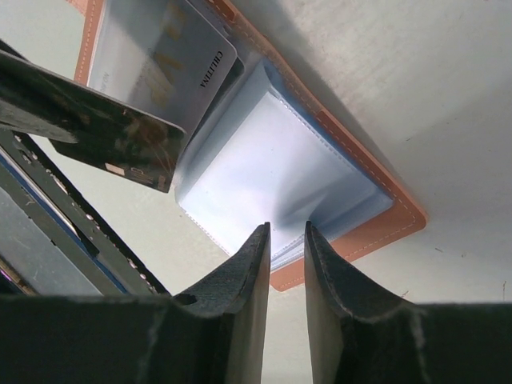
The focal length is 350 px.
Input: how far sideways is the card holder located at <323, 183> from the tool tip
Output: Approximately 1.4 cm right.
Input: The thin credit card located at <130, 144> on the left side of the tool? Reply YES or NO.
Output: YES
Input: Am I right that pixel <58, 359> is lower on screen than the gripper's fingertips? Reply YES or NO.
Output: YES.
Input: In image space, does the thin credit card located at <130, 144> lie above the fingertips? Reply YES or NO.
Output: YES.
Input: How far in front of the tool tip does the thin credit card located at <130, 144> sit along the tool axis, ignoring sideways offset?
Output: Close to 2.4 cm.
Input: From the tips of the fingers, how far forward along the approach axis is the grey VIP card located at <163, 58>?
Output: 4.8 cm ahead.
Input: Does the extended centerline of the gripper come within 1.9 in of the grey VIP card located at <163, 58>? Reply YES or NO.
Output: NO
